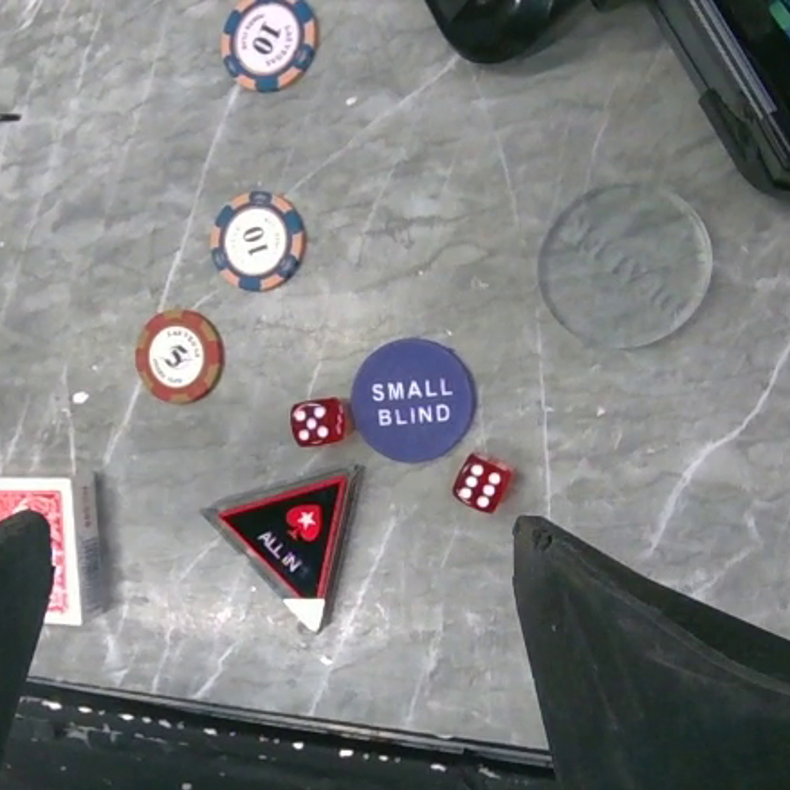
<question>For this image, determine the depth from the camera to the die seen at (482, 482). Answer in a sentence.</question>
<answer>The estimated depth of the die seen at (482, 482) from the camera is 11.2 inches.</answer>
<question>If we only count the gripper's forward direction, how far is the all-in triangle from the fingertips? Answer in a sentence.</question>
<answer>Depth-wise, along the approach, the all-in triangle lies in front of the fingers by 3.7 inches.</answer>
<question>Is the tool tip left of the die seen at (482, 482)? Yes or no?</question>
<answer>yes</answer>
